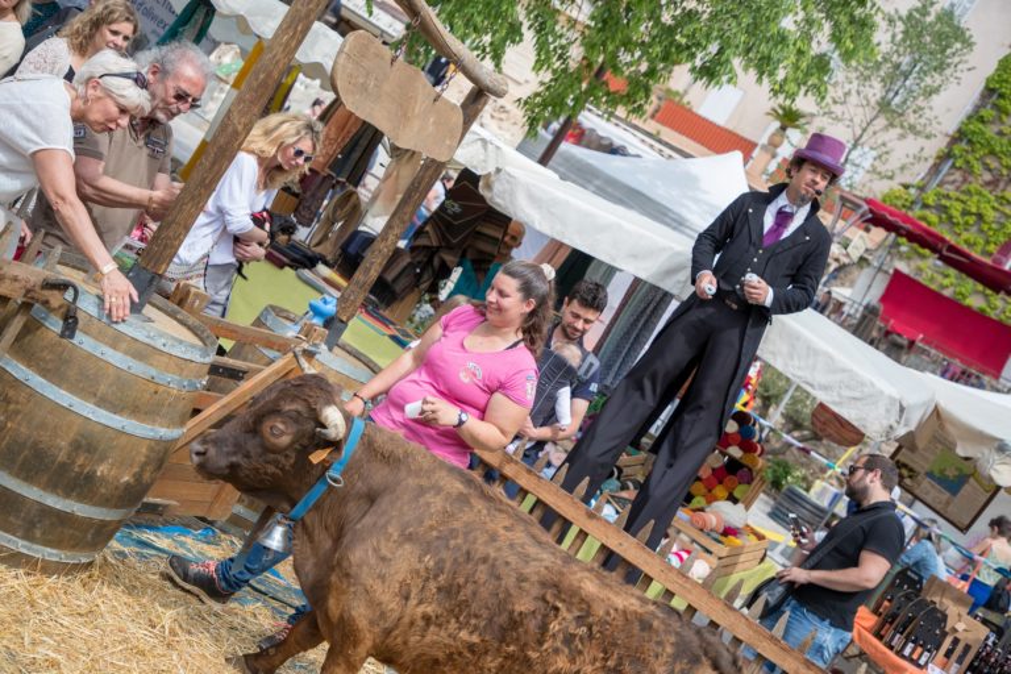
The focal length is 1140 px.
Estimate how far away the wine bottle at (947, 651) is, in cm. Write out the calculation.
Endpoints: (956, 637), (938, 666)
Physical size ≈ 28.4 cm
Size in pixels = √((956 − 938)² + (666 − 637)²) = 34 px
Depth = focal length × physical size ÷ size in pixels = 1140 × 28.4 ÷ 34 = 952.2 cm
